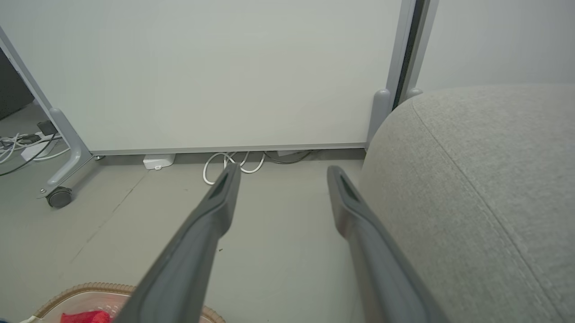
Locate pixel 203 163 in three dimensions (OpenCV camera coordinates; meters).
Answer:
(-0.284, 0.014, 0.763)

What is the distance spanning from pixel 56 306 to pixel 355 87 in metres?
0.686

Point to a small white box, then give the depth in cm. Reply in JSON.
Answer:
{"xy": [159, 160], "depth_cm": 75.4}

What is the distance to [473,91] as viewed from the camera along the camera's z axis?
264 millimetres

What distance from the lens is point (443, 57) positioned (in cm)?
49.9

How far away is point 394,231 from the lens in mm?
232

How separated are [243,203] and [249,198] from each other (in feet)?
0.083

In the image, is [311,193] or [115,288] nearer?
[115,288]

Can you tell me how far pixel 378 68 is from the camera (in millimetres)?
526

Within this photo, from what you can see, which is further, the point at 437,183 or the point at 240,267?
the point at 240,267

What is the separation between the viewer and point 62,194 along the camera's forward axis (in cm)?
63.5

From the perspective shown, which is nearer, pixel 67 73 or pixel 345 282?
pixel 345 282

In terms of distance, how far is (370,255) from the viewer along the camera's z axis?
0.064 meters

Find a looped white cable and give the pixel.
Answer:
[226,158]

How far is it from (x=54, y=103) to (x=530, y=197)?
39.72 inches

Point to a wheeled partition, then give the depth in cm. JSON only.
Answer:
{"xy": [201, 67], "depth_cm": 54.6}

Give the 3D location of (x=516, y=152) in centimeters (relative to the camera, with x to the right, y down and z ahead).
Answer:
(18.2, -0.6, 16.4)

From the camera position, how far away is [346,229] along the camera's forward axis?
0.081 meters

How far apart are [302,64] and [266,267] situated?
470 millimetres

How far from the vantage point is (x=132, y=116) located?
644 mm
